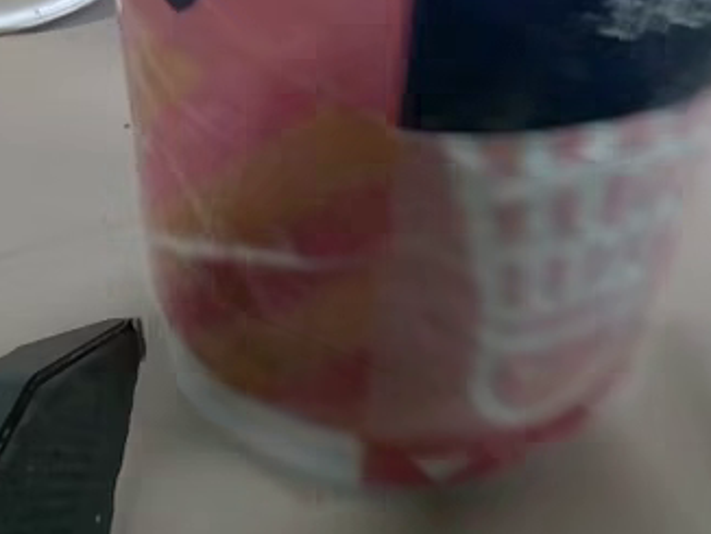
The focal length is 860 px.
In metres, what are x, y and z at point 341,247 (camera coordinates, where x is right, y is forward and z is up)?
(-0.001, 0.080, 0.002)

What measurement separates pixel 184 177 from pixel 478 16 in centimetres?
3.4

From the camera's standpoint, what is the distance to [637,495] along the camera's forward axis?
103 millimetres

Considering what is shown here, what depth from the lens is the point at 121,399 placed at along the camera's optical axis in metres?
0.097

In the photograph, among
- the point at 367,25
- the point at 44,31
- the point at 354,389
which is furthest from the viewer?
the point at 44,31

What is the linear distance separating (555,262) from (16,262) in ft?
0.275

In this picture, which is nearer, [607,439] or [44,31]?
[607,439]

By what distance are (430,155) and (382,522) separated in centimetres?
4.9

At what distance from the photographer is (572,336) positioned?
0.094 meters

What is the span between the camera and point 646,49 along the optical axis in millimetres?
69

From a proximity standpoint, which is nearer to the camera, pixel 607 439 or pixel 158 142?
pixel 158 142

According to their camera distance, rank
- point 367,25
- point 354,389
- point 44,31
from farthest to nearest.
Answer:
point 44,31 > point 354,389 > point 367,25

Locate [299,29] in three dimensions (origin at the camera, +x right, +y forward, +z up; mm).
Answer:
(-4, 68, 19)

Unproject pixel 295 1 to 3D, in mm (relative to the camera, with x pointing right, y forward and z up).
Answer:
(-5, 66, 21)

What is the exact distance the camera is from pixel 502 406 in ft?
0.315

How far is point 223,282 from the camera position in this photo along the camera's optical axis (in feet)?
0.291

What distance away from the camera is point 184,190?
3.34 inches

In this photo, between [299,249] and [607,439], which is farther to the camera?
[607,439]

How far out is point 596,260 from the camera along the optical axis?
0.286 feet

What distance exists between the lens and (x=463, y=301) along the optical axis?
0.083 m

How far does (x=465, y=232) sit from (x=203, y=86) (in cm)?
2.6

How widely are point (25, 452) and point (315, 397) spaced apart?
33 millimetres

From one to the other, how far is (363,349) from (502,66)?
0.112 ft
